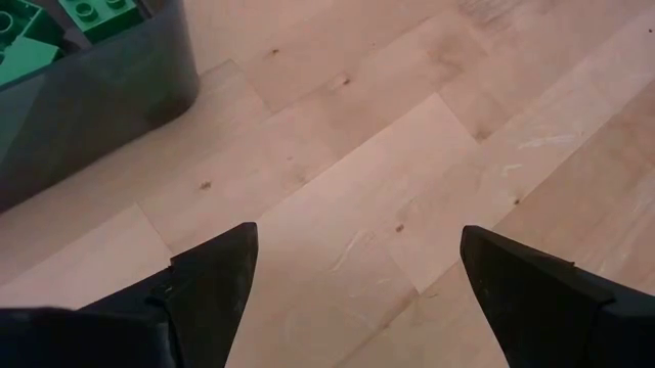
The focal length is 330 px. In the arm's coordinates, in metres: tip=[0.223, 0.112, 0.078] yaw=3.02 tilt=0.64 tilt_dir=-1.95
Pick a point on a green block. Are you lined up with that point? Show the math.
Green block: at (103, 16)
Spot straight below the gripper: (320, 260)
Error right in the image ≈ -0.123 m
Error up in the image ≈ 0.127 m
Image right, in the arm's axes = (cos(yaw), sin(yaw)) = (cos(3.02), sin(3.02)) = (-0.993, 0.121)
Image up, in the arm's axes = (-sin(yaw), cos(yaw)) = (-0.121, -0.993)
Move = error right × image right + error up × image up = -0.123 × (-0.993, 0.121) + 0.127 × (-0.121, -0.993) = (0.107, -0.141) m
New position = tip + move = (0.223, 0.112) + (0.107, -0.141) = (0.330, -0.029) m
Distance to move = √(0.107² + (-0.141)²) = 0.177 m
Lined up (within 0.02 m)? 0.177 ≥ 0.02, so no
